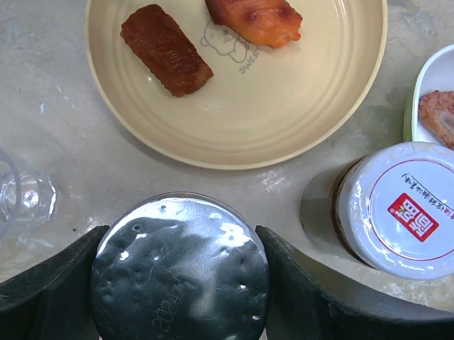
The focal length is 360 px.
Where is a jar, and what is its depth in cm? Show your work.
Position in the image: (407, 207)
Opposite edges: (385, 149), (385, 271)
Size in pixels = 271 − 149 = 122 px
Physical size ≈ 5.3 cm
Depth = focal length × physical size ÷ size in pixels = 360 × 5.3 ÷ 122 = 15.6 cm
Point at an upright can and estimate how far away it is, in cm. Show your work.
Position in the image: (180, 287)
Opposite edges: (91, 288), (268, 288)
Size in pixels = 268 − 91 = 177 px
Physical size ≈ 5.2 cm
Depth = focal length × physical size ÷ size in pixels = 360 × 5.2 ÷ 177 = 10.6 cm
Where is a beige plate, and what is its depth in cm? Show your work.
Position in the image: (239, 114)
Opposite edges: (91, 69), (378, 69)
Size in pixels = 378 − 91 = 287 px
Physical size ≈ 18.5 cm
Depth = focal length × physical size ÷ size in pixels = 360 × 18.5 ÷ 287 = 23.2 cm
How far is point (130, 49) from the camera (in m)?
0.26
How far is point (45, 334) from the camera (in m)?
0.08
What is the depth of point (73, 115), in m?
0.27
